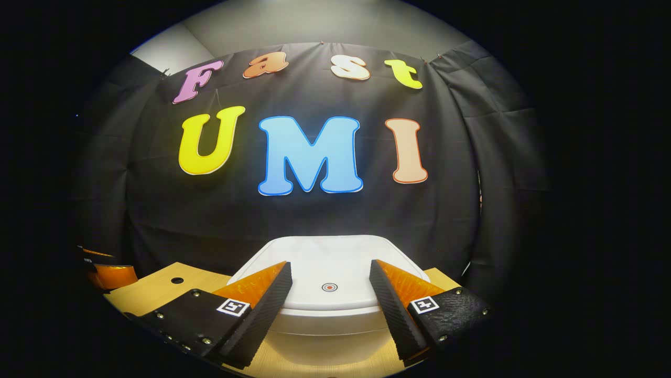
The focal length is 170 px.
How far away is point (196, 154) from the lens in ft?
1.473

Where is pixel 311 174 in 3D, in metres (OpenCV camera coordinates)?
(-0.057, -0.068, 0.506)

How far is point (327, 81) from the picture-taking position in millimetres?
523

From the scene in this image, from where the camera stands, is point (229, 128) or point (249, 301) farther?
point (229, 128)

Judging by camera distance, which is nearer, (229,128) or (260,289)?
(260,289)

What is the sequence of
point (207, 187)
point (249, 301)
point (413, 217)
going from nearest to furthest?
1. point (249, 301)
2. point (207, 187)
3. point (413, 217)

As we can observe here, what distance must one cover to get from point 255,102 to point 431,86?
0.837 m

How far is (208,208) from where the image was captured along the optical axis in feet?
1.509

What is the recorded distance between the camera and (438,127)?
1.833 feet

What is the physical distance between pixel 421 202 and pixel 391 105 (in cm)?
44.2

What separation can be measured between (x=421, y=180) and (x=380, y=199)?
0.189 m

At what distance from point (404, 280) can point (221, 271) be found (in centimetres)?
63.2

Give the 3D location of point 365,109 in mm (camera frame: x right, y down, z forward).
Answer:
(132, -352, 535)

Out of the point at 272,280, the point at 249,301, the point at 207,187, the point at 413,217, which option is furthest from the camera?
the point at 413,217

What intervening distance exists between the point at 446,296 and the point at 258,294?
0.394 ft

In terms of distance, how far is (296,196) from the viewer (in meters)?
0.501

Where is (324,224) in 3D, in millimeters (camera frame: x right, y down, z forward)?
(-16, 109, 510)

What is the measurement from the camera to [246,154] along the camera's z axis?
484 millimetres

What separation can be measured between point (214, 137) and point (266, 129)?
20.8cm

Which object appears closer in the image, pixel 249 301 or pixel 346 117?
pixel 249 301

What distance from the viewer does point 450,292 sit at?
0.213 ft

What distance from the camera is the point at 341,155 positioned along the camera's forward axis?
51.9cm

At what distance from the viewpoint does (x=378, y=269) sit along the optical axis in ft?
0.430
